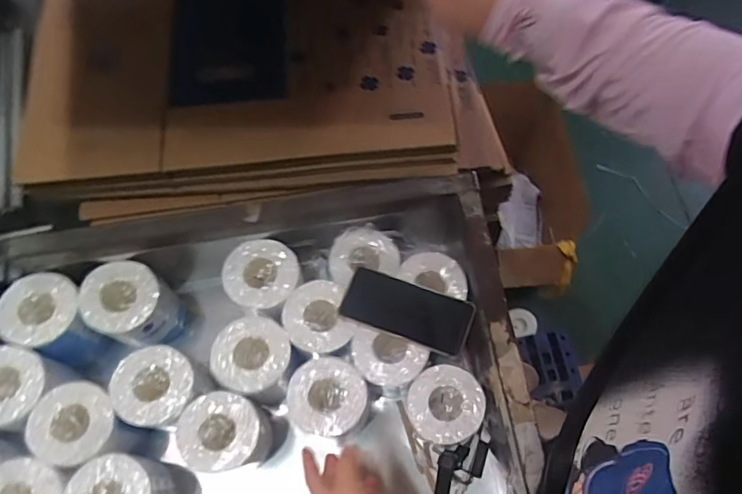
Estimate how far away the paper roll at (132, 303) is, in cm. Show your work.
Endpoints: (78, 310), (187, 310)
True span ≈ 15.1 cm
Apparent span = 187 - 78 = 109 px
Focal length ≈ 530 px
Distance from the camera = focal length × true span / apparent span = 530 × 15.1 / 109 = 73.4 cm
